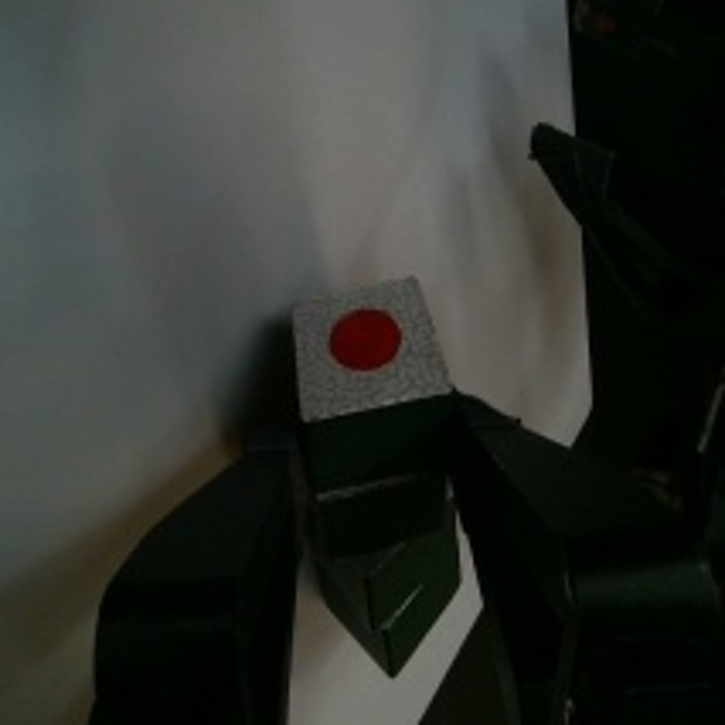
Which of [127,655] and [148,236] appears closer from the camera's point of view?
[127,655]

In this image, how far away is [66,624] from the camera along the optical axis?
0.138m

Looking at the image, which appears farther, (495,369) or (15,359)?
(495,369)

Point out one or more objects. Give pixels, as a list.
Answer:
- roll (372,393)

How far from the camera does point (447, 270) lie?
21.5cm

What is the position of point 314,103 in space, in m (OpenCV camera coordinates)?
(-0.014, -0.059, 0.159)

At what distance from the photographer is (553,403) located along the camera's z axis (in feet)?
0.970

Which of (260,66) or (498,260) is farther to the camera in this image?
(498,260)

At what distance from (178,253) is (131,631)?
0.086m

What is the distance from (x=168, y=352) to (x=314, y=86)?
2.86 inches

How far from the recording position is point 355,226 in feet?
0.586

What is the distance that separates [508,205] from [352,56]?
0.100m

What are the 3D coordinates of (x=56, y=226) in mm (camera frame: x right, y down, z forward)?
(-69, -23, 120)

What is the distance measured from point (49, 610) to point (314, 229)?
0.106 metres

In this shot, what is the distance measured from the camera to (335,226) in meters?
0.173

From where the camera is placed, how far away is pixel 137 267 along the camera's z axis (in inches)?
5.26

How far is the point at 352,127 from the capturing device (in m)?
0.170

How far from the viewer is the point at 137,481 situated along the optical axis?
0.144 meters
